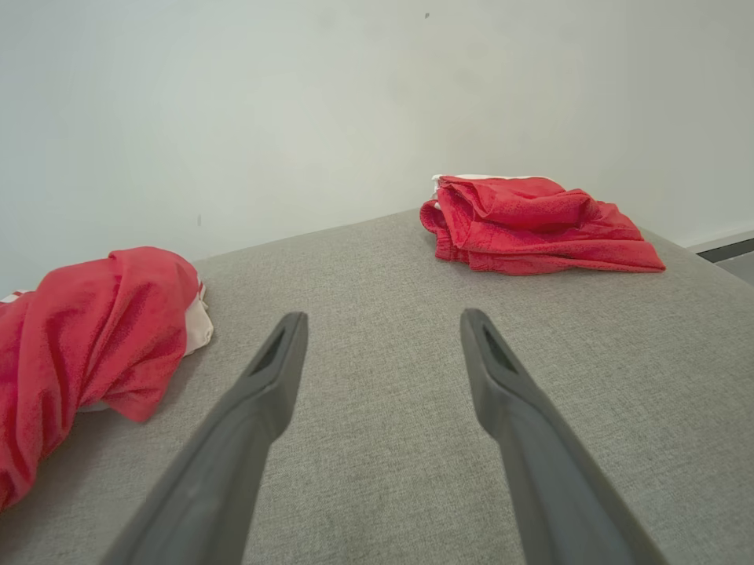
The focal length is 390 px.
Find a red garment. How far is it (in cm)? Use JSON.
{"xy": [517, 226], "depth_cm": 29.0}
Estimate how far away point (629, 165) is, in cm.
65.6
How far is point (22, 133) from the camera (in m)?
0.473
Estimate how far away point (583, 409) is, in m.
0.201
